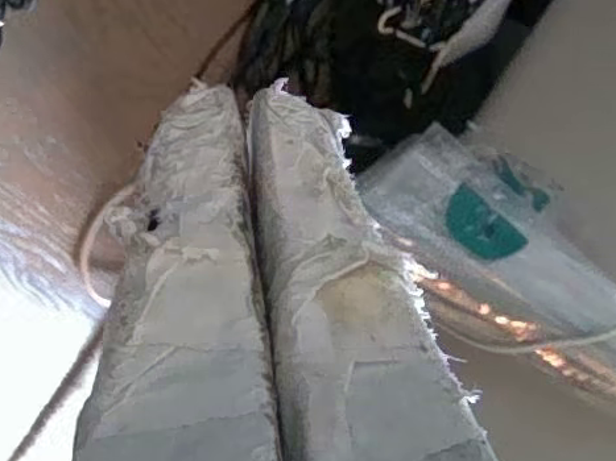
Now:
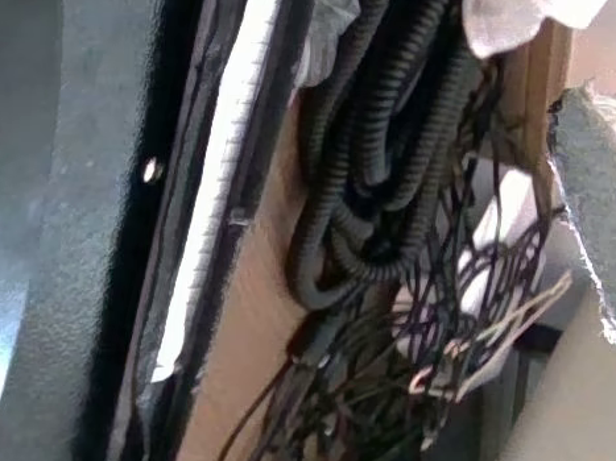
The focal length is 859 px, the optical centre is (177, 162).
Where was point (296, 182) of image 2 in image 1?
out of view
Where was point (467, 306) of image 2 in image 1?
out of view
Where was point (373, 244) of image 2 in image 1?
out of view
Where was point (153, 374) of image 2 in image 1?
out of view
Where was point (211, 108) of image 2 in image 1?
out of view
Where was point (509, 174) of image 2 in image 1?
out of view
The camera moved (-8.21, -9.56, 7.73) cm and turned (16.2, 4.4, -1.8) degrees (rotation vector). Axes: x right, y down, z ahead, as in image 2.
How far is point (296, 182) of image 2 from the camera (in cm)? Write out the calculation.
Same point in image 1: out of view, so can't triangulate
Estimated depth ≈ 64.2 cm
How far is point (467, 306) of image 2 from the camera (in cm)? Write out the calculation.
Same point in image 1: out of view, so can't triangulate
Estimated depth ≈ 86.2 cm
